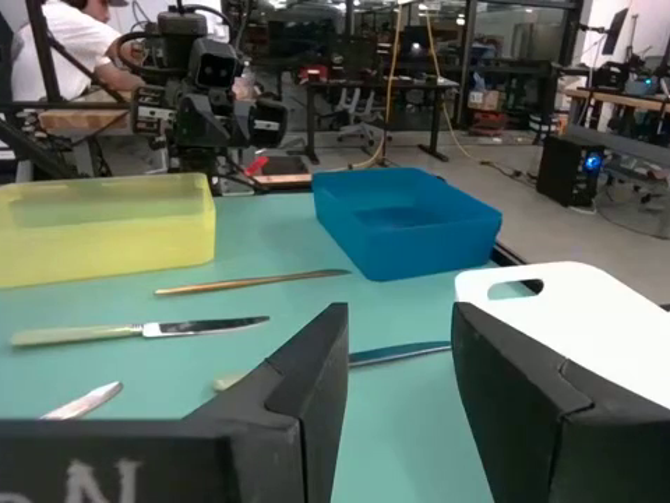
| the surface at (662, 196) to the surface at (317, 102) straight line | 129.0 in |
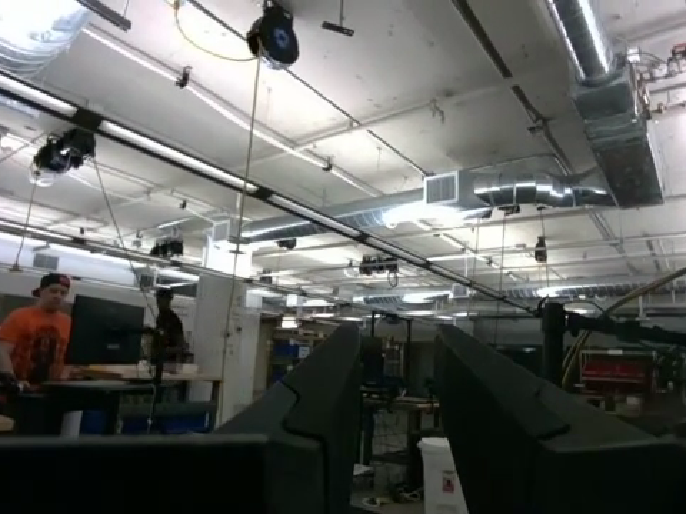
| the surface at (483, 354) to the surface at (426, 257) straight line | 227.7 in |
